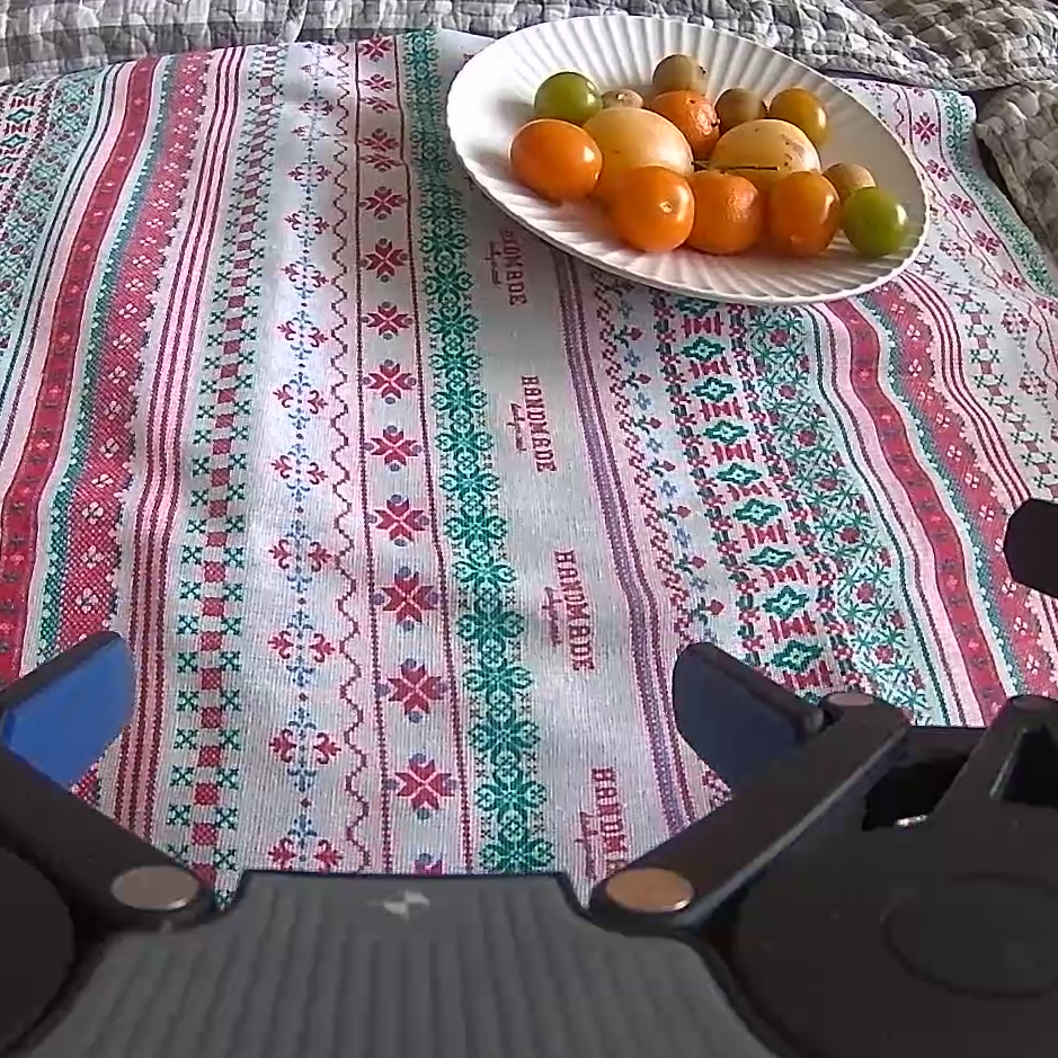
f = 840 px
The orange tomato seen at x=557, y=160: how wide?
A) 8 millimetres B) 35 millimetres C) 17 millimetres D) 71 millimetres
B)
how far away is the patterned cloth seen at x=188, y=354 from the green tomato seen at x=877, y=227
A) 75 millimetres B) 139 millimetres C) 479 millimetres D) 259 millimetres
D)
Would you say the white ribbed plate or the orange tomato seen at x=557, y=160 is farther from the camera?
A) the orange tomato B) the white ribbed plate
B)
